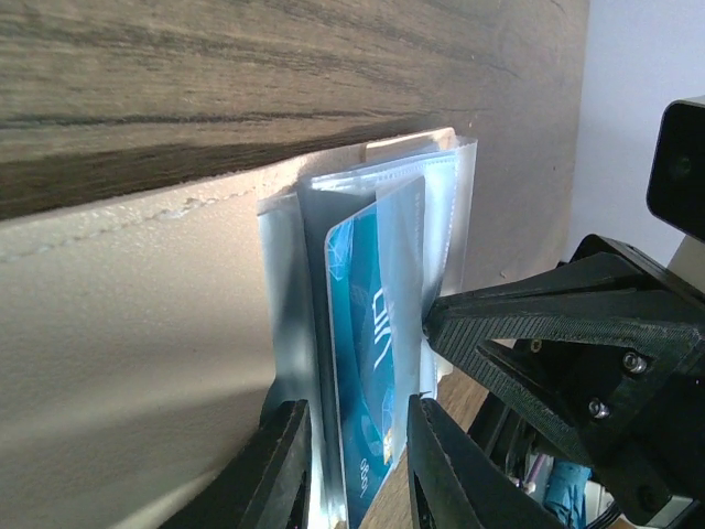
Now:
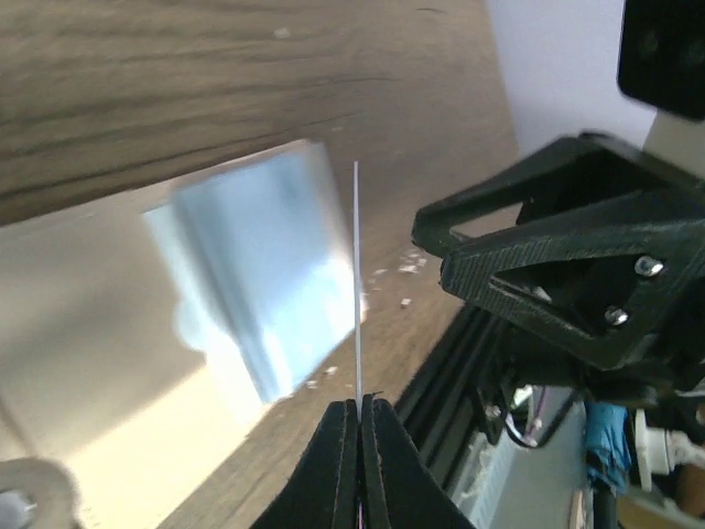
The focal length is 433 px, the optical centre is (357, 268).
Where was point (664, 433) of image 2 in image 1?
[600, 487]
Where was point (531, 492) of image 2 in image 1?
out of view
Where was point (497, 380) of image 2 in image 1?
[518, 444]
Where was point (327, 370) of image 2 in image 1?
hidden
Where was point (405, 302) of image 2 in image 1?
hidden
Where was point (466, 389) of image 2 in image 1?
[492, 453]
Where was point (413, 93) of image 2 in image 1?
[528, 100]
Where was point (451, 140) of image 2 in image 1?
[539, 164]
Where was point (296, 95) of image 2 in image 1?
[448, 66]
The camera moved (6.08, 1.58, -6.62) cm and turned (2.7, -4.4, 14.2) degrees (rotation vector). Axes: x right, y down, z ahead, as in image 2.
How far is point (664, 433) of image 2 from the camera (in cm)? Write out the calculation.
Same point in image 1: (600, 487)
Lens distortion: small
With the camera's turn undone = (600, 487) rotated by (-2.7, 4.4, -14.2) degrees = (705, 449)
Shift in x = 705 - 664 = 41 px
Pixels from centre = 705 - 357 = 348 px
Depth = (focal length * move right - pixels from centre * move ahead) / shift = (433 * 6.08 - 348 * (-6.62)) / 41 = (2632.64 - (-2303.76)) / 41 = 4936.4 / 41 = 120.4 cm
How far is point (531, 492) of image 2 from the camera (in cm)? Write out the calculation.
Same point in image 1: out of view, so can't triangulate
Depth by eye ~ 46.4 cm
